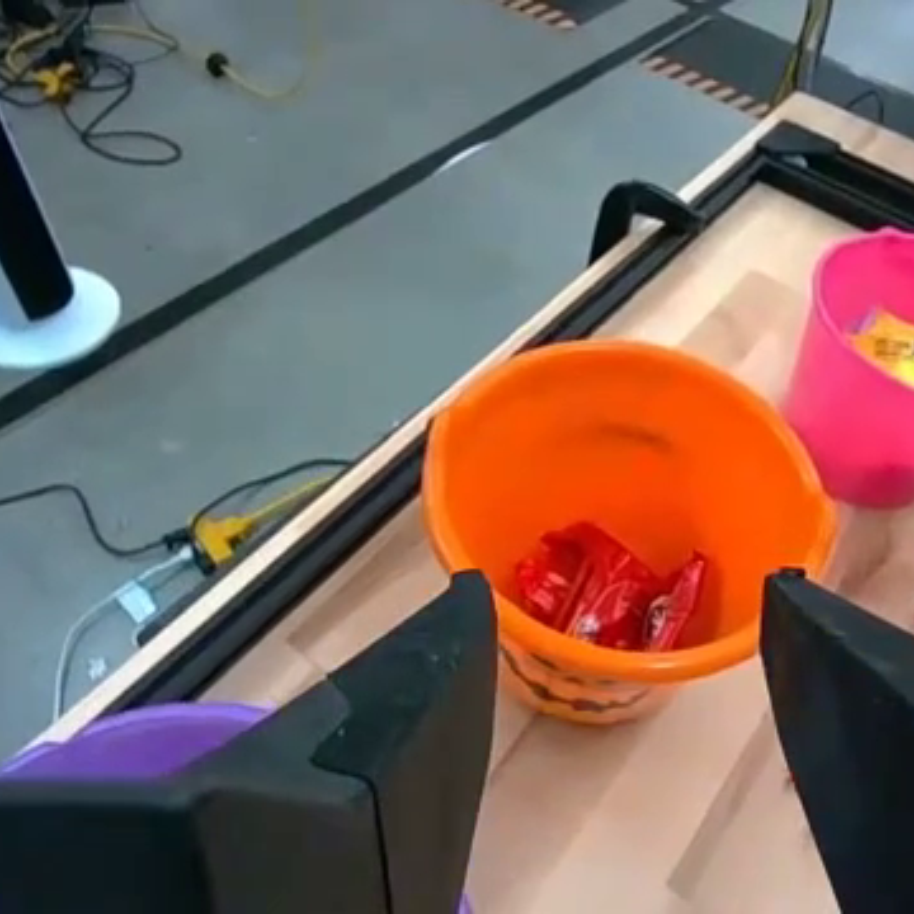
To be in line with the pink bucket at <892, 435>, the fingertips should slide 0.174 metres to the right.
Judging by the wrist camera, the tool tip reaches alignment with the purple bucket at <140, 745> by moving down.
To grasp the purple bucket at <140, 745>, the jaws have to slide left.
